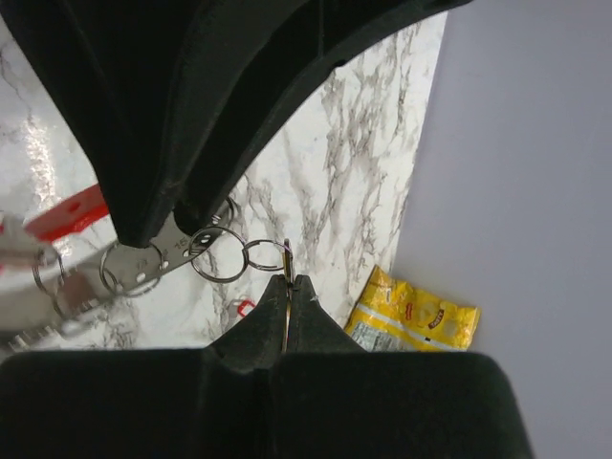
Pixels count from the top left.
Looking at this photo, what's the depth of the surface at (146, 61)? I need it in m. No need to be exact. 0.09
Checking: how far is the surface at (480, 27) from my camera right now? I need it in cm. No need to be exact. 55
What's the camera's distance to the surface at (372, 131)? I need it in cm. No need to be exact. 55
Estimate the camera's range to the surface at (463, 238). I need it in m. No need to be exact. 0.63
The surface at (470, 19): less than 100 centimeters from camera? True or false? true
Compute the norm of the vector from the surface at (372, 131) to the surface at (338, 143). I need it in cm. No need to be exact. 7
